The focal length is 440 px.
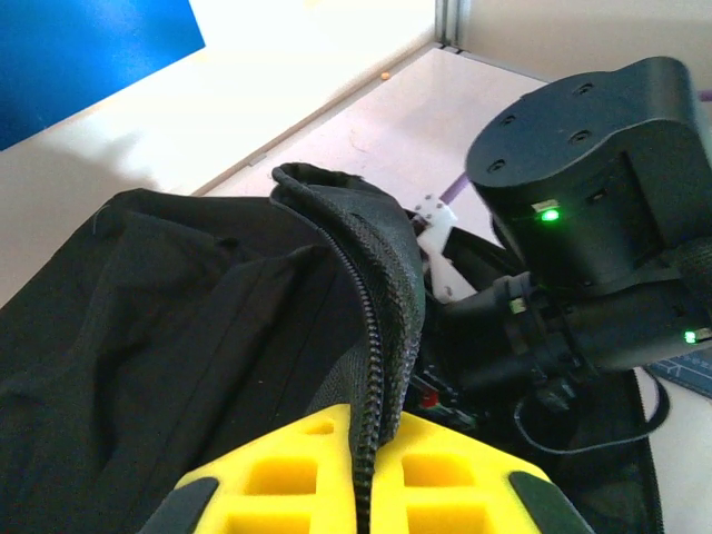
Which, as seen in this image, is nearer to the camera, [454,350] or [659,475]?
[454,350]

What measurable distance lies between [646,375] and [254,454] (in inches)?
13.25

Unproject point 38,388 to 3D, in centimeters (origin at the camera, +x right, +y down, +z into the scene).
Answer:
(-22.7, 8.9, 30.9)

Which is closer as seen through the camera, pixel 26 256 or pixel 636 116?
pixel 636 116

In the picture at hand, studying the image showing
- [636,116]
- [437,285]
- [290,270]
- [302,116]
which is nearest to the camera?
[636,116]

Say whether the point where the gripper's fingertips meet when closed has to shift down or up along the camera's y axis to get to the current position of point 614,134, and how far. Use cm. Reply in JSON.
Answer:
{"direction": "up", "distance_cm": 7.1}

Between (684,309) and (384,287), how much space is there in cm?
13.6

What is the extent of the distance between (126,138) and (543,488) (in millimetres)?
462

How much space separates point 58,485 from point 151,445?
0.197 feet

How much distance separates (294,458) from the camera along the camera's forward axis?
0.071 m

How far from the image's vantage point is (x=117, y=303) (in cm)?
33.1

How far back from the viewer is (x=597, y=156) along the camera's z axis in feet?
0.400

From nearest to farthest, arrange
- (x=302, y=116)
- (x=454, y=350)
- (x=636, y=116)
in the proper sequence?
(x=636, y=116) < (x=454, y=350) < (x=302, y=116)

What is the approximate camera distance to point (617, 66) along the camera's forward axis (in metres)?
0.564

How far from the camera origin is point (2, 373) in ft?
1.044

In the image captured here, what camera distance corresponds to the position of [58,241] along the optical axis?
0.417 meters

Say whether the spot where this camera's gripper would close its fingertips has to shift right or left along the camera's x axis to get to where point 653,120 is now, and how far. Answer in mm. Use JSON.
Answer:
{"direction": "right", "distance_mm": 76}

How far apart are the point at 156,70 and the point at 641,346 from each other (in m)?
0.440

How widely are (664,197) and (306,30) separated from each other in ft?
1.588

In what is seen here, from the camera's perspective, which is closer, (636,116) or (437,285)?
(636,116)

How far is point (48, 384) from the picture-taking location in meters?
0.309

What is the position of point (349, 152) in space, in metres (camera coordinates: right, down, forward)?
(-0.008, -0.130, 0.511)

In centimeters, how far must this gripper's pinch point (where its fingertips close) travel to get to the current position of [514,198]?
8.4

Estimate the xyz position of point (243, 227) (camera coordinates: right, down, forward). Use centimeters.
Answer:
(-9.8, -3.2, 37.6)

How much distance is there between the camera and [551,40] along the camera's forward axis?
23.69 inches

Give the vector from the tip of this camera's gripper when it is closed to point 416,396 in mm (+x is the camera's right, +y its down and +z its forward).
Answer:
(25, 24, 101)

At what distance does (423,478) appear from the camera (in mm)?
73
